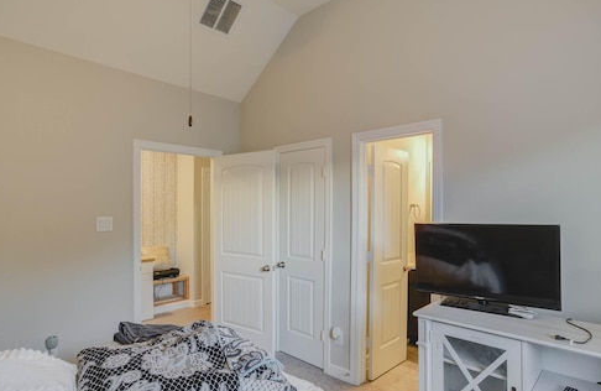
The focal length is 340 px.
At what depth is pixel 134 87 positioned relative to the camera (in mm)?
3144

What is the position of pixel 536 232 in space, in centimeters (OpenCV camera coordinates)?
(125, 20, 180)

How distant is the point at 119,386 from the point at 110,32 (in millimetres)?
2764

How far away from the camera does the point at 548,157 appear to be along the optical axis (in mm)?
1912

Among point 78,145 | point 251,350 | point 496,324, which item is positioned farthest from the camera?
point 78,145

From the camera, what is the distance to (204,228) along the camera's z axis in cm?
500

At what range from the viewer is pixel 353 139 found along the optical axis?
2.84 metres

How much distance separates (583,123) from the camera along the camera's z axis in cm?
182

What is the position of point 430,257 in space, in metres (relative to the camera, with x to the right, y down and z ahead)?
(0.83, 0.40, 2.15)

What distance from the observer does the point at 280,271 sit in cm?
331

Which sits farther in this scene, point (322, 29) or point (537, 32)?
point (322, 29)

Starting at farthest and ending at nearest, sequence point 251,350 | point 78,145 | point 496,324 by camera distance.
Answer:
point 78,145, point 496,324, point 251,350

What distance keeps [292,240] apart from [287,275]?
345 millimetres

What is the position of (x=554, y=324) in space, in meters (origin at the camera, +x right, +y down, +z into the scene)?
(1.29, 0.66, 1.70)

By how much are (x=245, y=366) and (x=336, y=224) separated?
1899 millimetres

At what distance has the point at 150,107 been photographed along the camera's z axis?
3.24m

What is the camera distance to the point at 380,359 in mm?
2875

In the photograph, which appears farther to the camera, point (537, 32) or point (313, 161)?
point (313, 161)

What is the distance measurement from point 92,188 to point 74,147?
35 centimetres

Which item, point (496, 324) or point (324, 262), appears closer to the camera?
point (496, 324)

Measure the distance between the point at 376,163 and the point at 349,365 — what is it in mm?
1717

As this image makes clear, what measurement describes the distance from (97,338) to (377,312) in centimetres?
240

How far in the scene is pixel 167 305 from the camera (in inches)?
185
